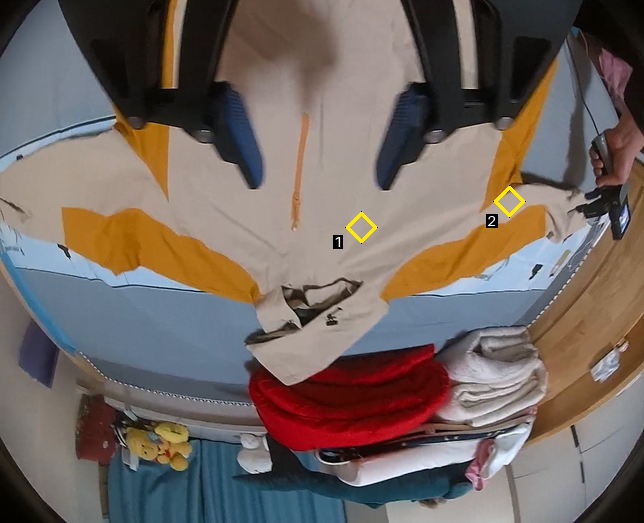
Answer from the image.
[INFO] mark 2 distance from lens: 315mm
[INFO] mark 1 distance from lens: 352mm
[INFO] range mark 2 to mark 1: 259mm
